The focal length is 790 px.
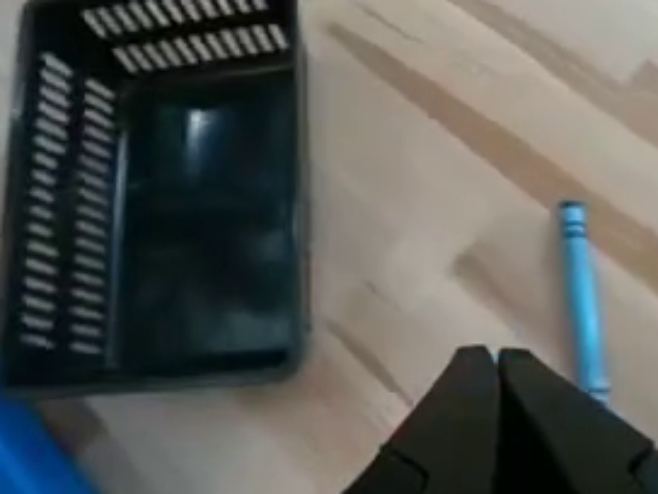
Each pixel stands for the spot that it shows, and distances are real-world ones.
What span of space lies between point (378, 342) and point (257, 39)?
135mm

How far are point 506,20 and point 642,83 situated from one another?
6.2cm

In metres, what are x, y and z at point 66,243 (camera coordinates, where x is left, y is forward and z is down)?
(0.100, 0.317, -0.001)

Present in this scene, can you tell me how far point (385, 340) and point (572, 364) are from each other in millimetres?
70

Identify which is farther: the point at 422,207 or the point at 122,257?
the point at 122,257

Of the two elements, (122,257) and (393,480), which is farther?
(122,257)

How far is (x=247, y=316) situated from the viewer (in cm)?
31.7

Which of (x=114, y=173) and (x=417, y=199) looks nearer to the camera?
(x=417, y=199)

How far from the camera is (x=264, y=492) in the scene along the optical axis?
298 millimetres

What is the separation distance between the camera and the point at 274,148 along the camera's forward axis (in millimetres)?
331

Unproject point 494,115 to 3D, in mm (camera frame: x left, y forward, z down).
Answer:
(-67, 307, -53)

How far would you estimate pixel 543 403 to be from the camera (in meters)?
0.082

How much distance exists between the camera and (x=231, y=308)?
320 mm

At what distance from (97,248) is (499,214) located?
0.533 feet

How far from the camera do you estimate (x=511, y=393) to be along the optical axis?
8.6cm

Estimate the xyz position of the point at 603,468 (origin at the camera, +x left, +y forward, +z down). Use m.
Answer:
(-0.025, 0.067, 0.020)

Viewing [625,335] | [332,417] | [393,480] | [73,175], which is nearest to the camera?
[393,480]

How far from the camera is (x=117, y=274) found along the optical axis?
0.336 meters

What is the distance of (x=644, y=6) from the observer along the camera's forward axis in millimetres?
299

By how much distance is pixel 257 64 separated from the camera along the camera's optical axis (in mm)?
340

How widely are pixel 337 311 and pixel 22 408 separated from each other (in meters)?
0.129

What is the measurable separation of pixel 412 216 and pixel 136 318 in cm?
12.1

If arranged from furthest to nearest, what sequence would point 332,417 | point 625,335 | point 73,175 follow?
1. point 73,175
2. point 332,417
3. point 625,335
